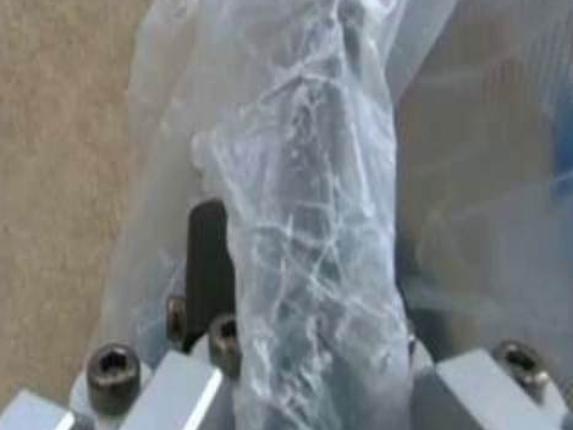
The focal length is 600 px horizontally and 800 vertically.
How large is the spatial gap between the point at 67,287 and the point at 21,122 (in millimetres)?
128

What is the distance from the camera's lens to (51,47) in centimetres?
57.5

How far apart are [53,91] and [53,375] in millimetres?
212

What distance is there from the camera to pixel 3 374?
0.455m

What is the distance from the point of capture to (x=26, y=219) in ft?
1.662

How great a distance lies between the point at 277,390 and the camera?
9.6 cm

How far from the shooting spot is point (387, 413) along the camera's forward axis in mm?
99

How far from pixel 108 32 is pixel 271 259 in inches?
22.51

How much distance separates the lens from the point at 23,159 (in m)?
0.522

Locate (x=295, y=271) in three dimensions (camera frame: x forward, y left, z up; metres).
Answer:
(0.099, -0.001, -0.007)

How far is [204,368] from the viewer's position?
0.093m

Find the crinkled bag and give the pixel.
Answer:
(314, 153)

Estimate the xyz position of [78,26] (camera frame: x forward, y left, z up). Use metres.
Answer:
(0.600, 0.217, 0.148)

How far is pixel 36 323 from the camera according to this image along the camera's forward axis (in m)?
0.484
